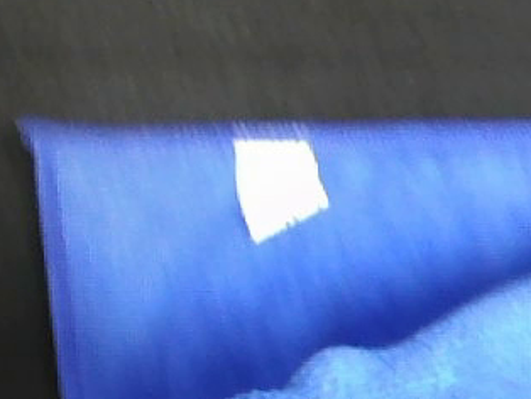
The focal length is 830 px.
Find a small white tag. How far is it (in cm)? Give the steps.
Pixel: (278, 185)
Opposite edges: (265, 138), (291, 226)
Size in the image = √((291 − 265)² + (226 − 138)²) = 92 px
Real size ≈ 2.7 cm
Depth = focal length × real size ÷ size in the image = 830 × 2.7 ÷ 92 = 24.4 cm
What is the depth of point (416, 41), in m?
0.284
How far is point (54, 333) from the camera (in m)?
0.206
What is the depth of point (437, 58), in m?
0.286
